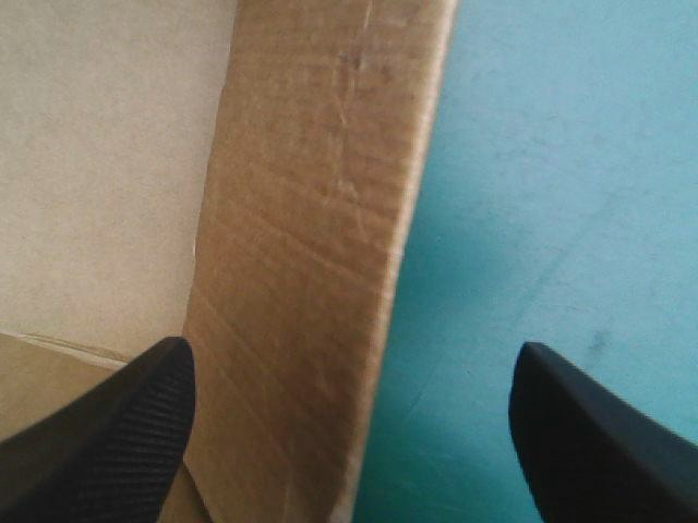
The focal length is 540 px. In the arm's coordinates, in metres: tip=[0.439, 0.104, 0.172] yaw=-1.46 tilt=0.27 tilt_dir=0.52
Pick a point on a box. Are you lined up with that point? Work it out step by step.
Box: at (144, 269)
Going straight down, the gripper lands at: (353, 377)
Error right in the image ≈ -0.095 m
Error up in the image ≈ 0.006 m
Image right, in the arm's axes = (cos(yaw), sin(yaw)) = (cos(-1.46), sin(-1.46)) = (0.111, -0.994)
Image up, in the arm's axes = (-sin(yaw), cos(yaw)) = (0.994, 0.111)
Move = error right × image right + error up × image up = -0.095 × (0.111, -0.994) + 0.006 × (0.994, 0.111) = (-0.005, 0.095) m
Target = tip + move = (0.439, 0.104) + (-0.005, 0.095) = (0.434, 0.199) m
Distance to move = √((-0.005)² + 0.095²) = 0.095 m
Lined up (within 0.02 m)? 0.095 ≥ 0.02, so no
